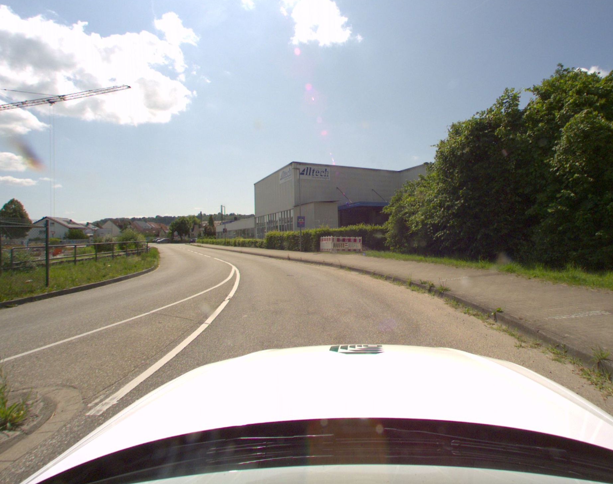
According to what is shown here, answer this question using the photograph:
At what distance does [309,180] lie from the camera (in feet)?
118

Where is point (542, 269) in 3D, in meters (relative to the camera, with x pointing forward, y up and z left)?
(8.22, -0.76, -6.60)

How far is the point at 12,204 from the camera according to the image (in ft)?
269

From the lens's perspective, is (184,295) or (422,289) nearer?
(422,289)

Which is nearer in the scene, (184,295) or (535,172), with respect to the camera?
(184,295)

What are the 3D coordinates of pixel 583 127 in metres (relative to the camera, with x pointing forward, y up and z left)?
(6.99, 2.81, -6.92)

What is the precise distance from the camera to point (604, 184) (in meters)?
7.89

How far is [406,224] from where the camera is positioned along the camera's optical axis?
16.6 meters

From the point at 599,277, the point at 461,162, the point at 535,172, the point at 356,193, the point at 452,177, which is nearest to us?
the point at 599,277

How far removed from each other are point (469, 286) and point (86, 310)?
27.5ft

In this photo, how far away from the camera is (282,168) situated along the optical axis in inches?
1503

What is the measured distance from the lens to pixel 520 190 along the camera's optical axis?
1004 centimetres

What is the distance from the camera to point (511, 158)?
10.1 meters

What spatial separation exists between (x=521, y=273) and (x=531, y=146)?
4.44m

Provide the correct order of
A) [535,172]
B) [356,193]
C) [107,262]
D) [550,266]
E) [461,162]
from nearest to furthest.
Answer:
[550,266], [535,172], [461,162], [107,262], [356,193]

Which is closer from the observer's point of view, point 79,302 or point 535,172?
point 79,302

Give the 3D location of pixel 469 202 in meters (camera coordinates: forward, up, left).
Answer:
(11.33, 1.47, -6.17)

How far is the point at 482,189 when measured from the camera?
11613 millimetres

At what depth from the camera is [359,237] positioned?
23.9 meters

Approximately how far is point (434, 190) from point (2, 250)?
52.6ft

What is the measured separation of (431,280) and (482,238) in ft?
15.3

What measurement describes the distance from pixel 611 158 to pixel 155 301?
458 inches

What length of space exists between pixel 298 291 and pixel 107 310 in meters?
3.96
